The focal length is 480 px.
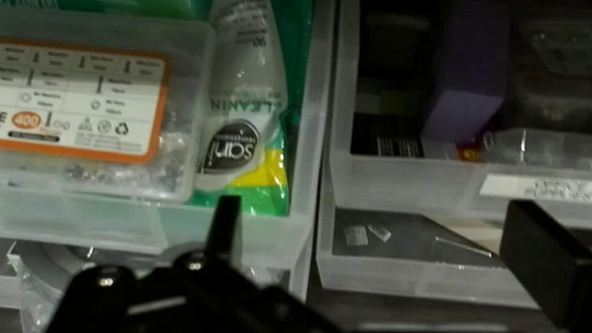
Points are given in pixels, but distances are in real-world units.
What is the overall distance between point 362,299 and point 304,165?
21.0 centimetres

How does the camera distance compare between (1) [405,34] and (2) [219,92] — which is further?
(1) [405,34]

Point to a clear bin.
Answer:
(82, 220)

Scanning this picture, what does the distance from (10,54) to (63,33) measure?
1.34 inches

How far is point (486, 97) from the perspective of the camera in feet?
1.037

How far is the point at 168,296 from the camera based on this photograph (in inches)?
4.30

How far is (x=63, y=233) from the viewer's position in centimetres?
29.6

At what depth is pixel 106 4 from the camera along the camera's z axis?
0.275 meters

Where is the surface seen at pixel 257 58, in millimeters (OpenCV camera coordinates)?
(-22, -63, 278)

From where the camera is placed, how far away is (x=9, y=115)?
276 mm

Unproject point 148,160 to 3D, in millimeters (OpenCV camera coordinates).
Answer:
(-85, -4, 275)

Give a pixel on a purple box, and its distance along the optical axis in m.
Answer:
(465, 69), 0.323 m

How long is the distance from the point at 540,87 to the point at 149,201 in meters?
0.273

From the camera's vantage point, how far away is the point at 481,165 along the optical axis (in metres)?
0.305

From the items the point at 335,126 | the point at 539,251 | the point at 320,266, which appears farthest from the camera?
the point at 320,266

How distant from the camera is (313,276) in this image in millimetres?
445

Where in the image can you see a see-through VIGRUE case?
[41,98]

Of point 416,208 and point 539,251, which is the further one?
point 416,208

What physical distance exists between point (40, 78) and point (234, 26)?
0.118 meters

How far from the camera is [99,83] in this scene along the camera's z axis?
279mm

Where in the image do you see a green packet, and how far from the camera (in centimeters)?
(247, 55), 27.7 centimeters
